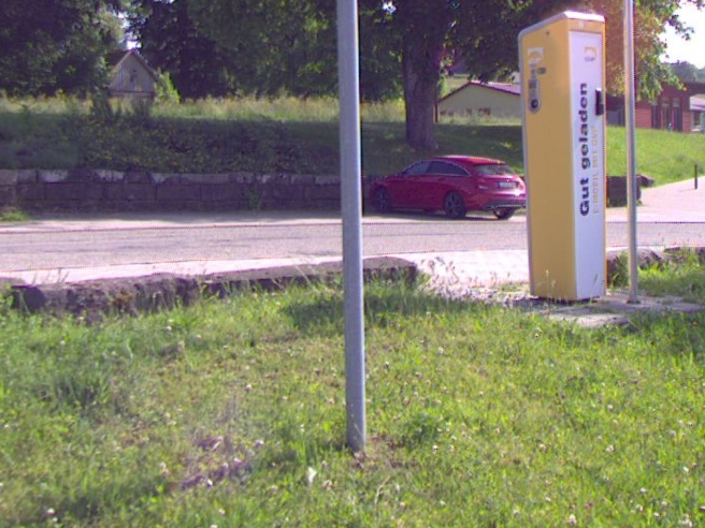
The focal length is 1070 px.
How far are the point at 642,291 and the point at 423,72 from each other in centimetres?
2534

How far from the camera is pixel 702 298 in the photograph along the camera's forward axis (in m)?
7.28

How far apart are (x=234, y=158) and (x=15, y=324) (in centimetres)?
2294

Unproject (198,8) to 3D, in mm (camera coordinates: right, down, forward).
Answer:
(-4735, -7557, 32046)

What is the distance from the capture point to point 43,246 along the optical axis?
14350 mm

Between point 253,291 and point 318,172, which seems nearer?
point 253,291

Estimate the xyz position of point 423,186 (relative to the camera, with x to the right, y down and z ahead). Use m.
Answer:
(1.68, -1.81, 25.48)

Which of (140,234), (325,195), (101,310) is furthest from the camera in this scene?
(325,195)

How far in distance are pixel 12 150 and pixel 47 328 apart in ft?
64.1

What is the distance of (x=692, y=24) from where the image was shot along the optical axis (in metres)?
40.9

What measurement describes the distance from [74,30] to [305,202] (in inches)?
1480

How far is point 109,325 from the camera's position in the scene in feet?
17.5

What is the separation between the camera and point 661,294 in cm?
738

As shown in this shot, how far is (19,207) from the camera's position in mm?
20280

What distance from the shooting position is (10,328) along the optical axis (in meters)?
4.90

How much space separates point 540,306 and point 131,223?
556 inches

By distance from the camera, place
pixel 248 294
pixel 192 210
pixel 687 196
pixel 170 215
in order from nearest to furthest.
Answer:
1. pixel 248 294
2. pixel 170 215
3. pixel 192 210
4. pixel 687 196

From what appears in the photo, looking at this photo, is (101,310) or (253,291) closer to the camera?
(101,310)

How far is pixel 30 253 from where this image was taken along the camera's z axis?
511 inches

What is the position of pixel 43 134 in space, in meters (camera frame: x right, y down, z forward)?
(-7.57, -3.06, 25.77)

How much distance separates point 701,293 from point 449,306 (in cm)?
217

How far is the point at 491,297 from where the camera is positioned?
696 centimetres

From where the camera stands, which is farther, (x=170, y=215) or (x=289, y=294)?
(x=170, y=215)
